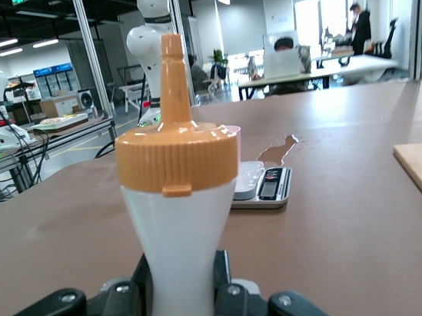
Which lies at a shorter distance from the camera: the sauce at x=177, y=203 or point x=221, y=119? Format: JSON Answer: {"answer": "sauce at x=177, y=203"}
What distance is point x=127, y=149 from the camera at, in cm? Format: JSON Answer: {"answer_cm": 11}
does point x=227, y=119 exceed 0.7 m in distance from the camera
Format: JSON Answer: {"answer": true}
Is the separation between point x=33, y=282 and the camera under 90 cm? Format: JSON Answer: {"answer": true}
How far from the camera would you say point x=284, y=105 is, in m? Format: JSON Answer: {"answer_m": 1.36}
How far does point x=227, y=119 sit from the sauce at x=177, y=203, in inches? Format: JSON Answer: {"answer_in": 45}
